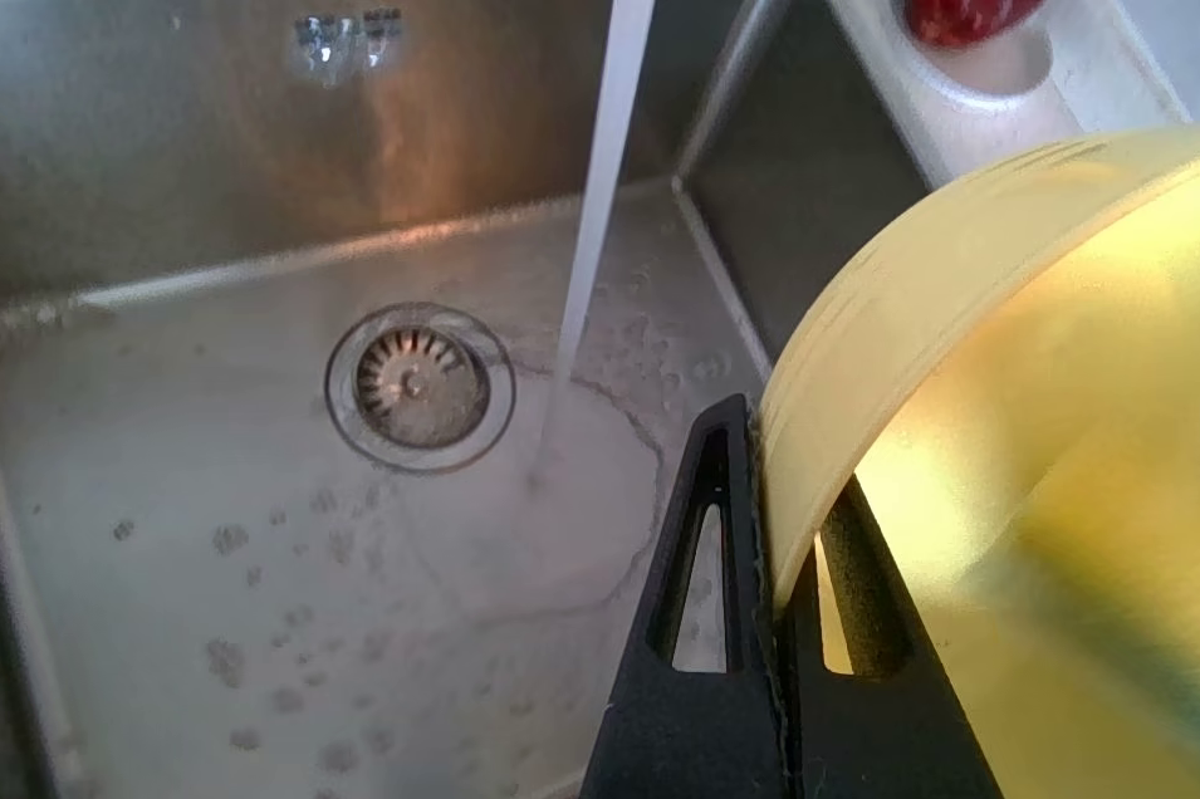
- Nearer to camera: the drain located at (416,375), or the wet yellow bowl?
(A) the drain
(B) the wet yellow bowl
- (B) the wet yellow bowl
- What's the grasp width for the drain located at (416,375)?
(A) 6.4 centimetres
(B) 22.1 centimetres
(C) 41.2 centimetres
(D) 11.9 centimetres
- (D) 11.9 centimetres
